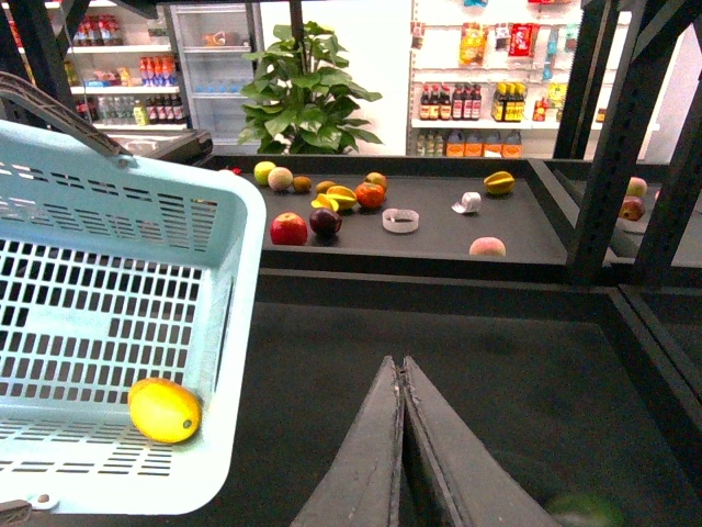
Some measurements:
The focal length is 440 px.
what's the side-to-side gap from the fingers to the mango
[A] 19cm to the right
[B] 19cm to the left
B
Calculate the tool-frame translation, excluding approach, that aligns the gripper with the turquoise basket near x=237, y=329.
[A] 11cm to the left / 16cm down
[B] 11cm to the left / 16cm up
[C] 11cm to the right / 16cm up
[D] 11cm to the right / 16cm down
A
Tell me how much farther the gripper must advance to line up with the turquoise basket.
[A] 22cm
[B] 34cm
A
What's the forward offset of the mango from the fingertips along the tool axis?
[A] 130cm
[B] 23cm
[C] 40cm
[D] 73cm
B
